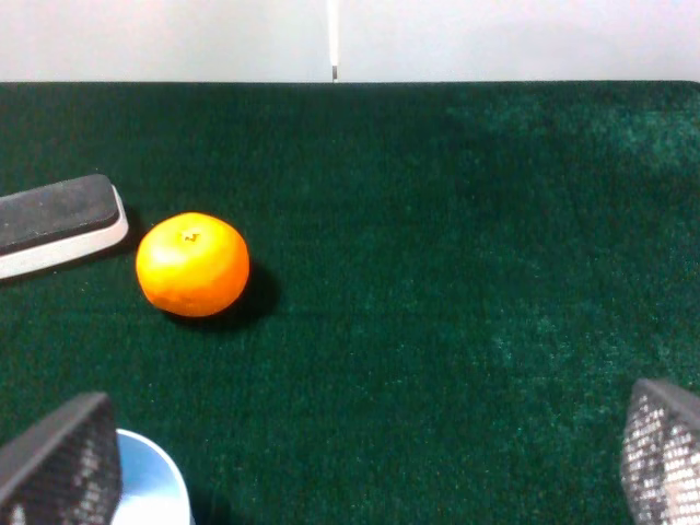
- the surface at 588,277 depth estimate: 49.6 centimeters
- d(the surface at 212,127, the surface at 606,287): 37.0 centimeters
- the surface at 174,487 camera distance: 35.2 centimeters
- sensor-to-surface at 109,21 distance: 63.8 centimeters
- the surface at 76,421 vs the surface at 606,287 farther: the surface at 606,287
- estimated depth of the surface at 212,464: 39.7 centimeters
